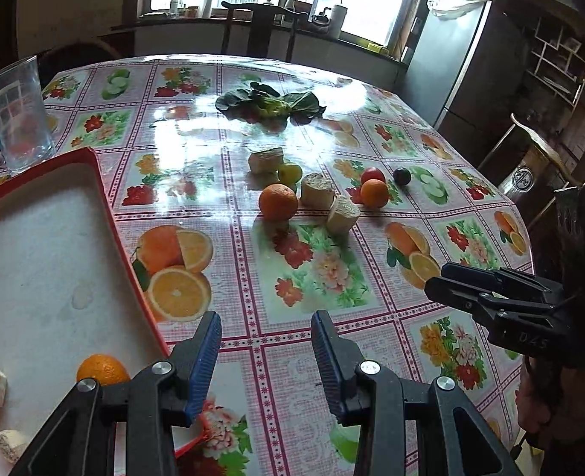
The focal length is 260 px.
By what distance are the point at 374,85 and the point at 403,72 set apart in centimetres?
25.7

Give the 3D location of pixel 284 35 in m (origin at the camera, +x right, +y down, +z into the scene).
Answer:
(-0.010, -1.158, 1.177)

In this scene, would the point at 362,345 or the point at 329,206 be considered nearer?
the point at 362,345

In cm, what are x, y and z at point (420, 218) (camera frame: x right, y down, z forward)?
(17.4, -2.7, 32.6)

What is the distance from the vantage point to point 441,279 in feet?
0.569

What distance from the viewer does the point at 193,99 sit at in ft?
1.192

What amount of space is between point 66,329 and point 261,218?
19.6 cm

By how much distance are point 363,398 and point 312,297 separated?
0.139 m

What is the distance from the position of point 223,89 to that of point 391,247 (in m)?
0.372

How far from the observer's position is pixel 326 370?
0.281 ft

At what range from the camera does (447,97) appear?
116.7 cm

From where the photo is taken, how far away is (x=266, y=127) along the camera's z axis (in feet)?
1.196

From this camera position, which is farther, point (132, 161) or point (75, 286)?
point (132, 161)

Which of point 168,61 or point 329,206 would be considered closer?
point 329,206

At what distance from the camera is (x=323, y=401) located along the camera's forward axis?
0.155 m

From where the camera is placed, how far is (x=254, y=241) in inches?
8.95

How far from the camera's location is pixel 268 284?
0.203 m

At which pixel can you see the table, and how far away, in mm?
(303, 268), 223 mm
